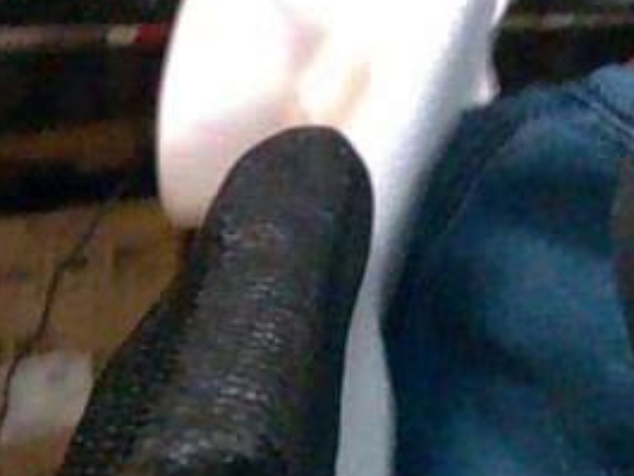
Query: Is the spot at column 206, row 400 at less than 3 centimeters from the camera? (yes/no)
Result: no
Query: Is the spot at column 364, row 214 at less than 4 centimeters from the camera? (yes/no)
Result: no
Query: Is the spot at column 34, row 276 at less than 200 centimeters from the camera? (yes/no)
Result: yes
Query: Is the spot at column 577, row 127 at less than 10 centimeters from the camera? (yes/no)
Result: no
Query: Is the spot at column 302, row 226 at less than 18 centimeters from the camera? (yes/no)
Result: yes
Query: Is the spot at column 326, row 228 at less than 5.9 centimeters from the camera? (yes/no)
Result: no
